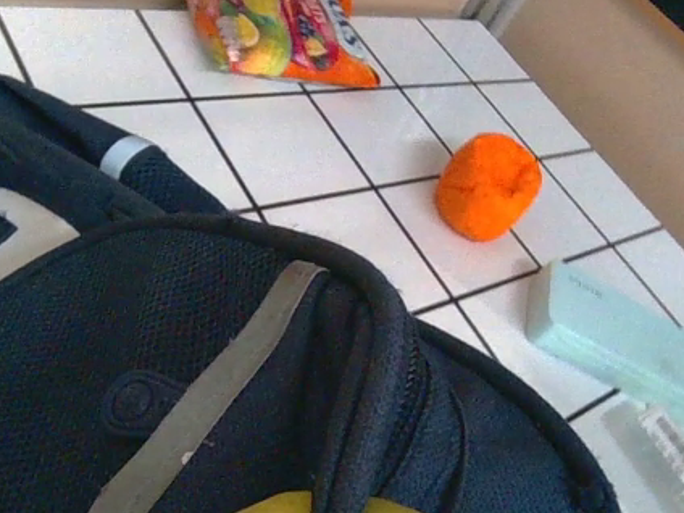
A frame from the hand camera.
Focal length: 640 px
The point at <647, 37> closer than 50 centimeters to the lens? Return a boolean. False
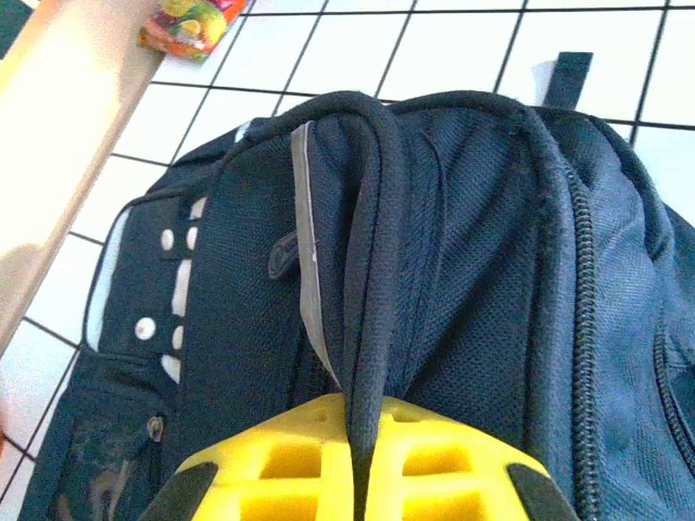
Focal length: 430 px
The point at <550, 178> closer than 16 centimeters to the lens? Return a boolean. True
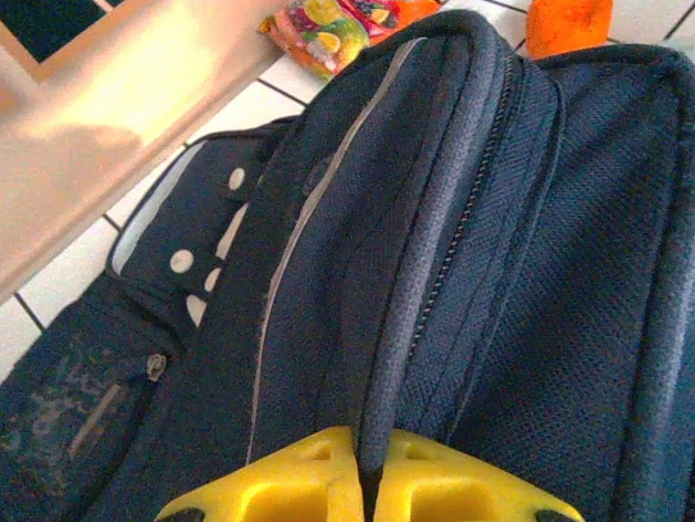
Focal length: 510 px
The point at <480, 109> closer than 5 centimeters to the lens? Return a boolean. False
